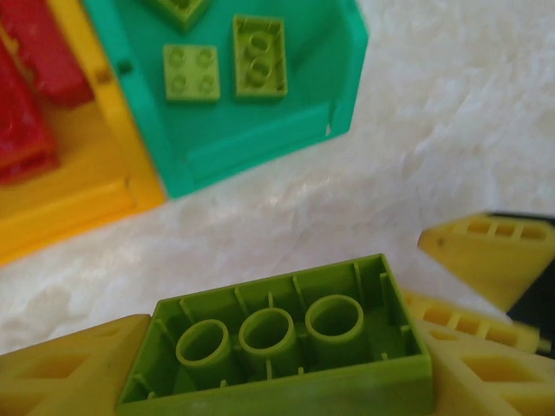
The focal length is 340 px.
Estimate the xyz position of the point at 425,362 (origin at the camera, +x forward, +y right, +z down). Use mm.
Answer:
(64, 29, 29)

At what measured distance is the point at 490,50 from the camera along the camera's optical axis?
0.935 ft

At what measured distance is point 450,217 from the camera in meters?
0.28

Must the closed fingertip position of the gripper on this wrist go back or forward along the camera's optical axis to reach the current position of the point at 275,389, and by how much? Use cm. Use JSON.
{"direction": "back", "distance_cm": 2.8}

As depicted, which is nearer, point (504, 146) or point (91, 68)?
point (91, 68)

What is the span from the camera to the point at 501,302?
18.6 centimetres

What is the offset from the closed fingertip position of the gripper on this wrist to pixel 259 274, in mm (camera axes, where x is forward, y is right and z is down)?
(144, -9, 10)

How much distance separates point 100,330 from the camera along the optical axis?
0.265ft

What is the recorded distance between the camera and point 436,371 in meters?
0.07

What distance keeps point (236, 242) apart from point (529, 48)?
304mm

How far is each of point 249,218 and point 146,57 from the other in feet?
0.40

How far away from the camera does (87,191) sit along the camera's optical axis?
167 millimetres

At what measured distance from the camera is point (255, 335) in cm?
8.4

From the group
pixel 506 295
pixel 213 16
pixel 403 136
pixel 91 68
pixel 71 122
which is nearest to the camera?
pixel 91 68

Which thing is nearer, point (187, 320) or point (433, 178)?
point (187, 320)

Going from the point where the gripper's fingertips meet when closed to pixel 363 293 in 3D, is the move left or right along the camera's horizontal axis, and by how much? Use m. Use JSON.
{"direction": "right", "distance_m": 0.024}

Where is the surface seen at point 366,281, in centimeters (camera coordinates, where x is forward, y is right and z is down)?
(9.1, 2.5, 1.9)

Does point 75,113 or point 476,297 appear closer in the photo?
point 75,113

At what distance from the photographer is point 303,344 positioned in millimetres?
83

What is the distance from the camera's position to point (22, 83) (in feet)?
0.55

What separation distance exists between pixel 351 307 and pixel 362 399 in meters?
0.02

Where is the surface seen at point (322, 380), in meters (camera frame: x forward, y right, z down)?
(0.065, 0.010, 0.032)

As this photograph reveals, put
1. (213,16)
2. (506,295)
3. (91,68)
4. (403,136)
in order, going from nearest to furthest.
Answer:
(91,68), (506,295), (213,16), (403,136)

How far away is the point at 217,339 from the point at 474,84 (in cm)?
30.0

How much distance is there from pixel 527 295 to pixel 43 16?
0.29 metres

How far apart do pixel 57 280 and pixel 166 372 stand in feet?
0.52

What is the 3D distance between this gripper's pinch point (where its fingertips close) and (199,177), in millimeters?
117
